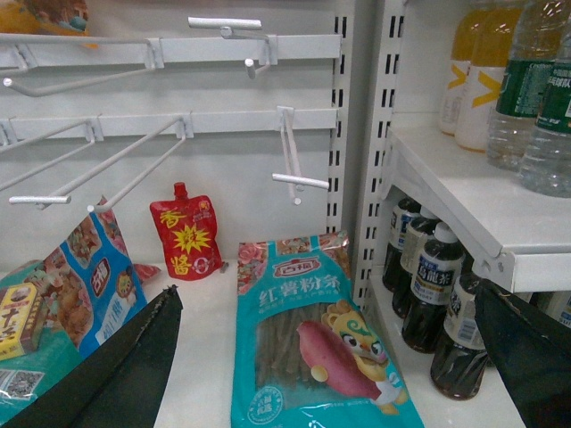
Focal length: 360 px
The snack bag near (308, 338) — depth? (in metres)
The depth is 0.443 m.
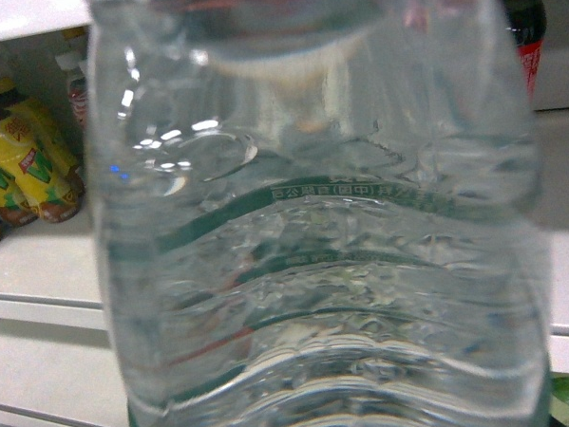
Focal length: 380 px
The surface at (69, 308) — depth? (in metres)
The depth is 0.432 m.
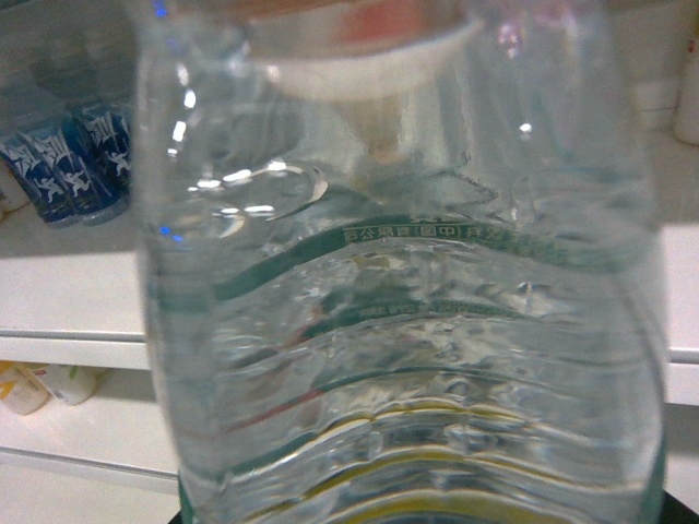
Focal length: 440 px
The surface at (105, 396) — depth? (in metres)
The depth is 0.779 m.
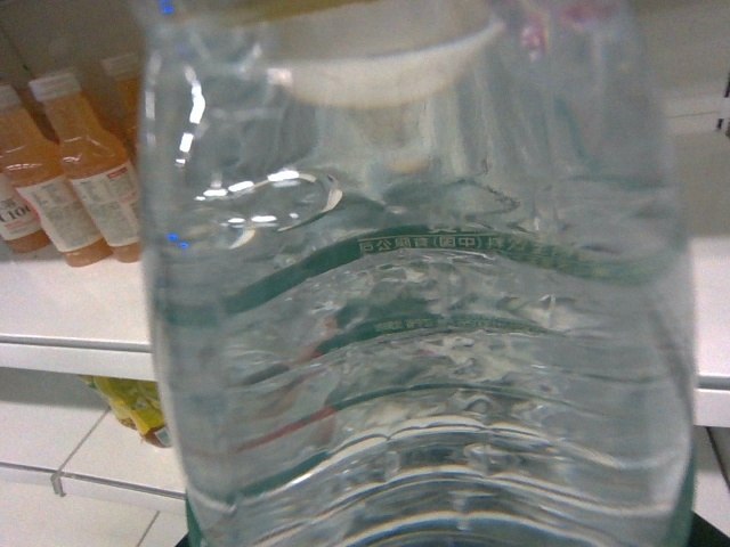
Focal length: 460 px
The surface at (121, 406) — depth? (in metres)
The depth is 0.613 m.
